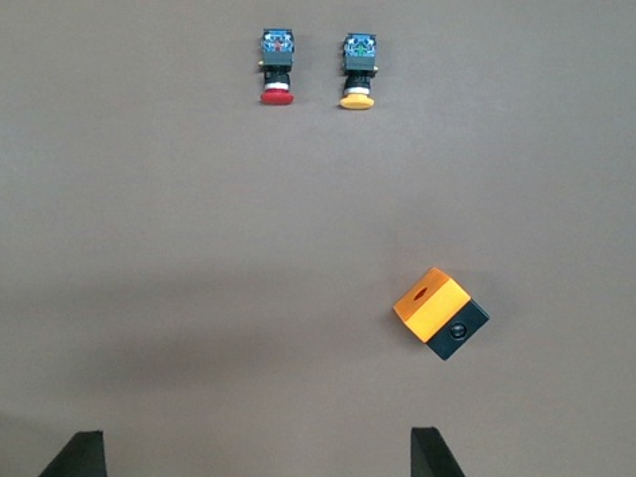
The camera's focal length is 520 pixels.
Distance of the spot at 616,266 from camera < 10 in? no
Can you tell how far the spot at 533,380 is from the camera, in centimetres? approximately 67.1 cm
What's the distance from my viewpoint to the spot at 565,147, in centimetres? approximately 63.7 cm
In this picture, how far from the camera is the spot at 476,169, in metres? approximately 0.637 m
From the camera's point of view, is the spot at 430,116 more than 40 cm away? yes
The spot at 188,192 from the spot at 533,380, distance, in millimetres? approximately 494 mm
